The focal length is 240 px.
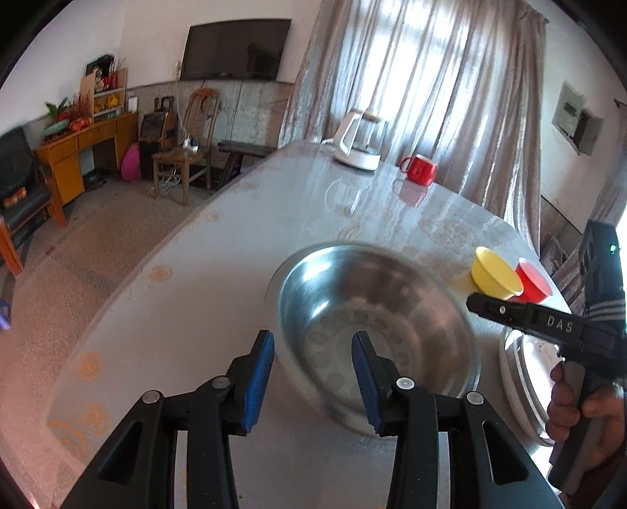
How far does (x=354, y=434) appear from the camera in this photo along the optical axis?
0.145m

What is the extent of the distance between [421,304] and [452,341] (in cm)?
4.6

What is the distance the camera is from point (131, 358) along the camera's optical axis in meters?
0.141

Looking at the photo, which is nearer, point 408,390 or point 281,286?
point 408,390

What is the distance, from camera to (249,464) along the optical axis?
11.5 cm

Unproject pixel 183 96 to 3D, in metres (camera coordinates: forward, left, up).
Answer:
(1.542, 1.190, 1.653)

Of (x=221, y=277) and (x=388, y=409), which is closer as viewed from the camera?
(x=388, y=409)

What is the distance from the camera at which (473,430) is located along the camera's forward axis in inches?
1.89

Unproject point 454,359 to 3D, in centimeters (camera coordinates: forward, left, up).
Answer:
(15.6, -11.2, -6.7)

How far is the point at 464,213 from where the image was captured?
605 mm

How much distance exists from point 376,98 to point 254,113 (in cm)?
99.6

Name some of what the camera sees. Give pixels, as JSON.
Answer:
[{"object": "steel bowl", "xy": [376, 341]}]

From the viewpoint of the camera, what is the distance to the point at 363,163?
0.589 m

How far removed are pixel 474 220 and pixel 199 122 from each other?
2.199 metres

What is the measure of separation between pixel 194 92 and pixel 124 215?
1241 mm

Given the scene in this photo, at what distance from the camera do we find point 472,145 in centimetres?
131.7

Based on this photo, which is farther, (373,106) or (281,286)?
(373,106)

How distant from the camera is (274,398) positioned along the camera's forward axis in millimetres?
155
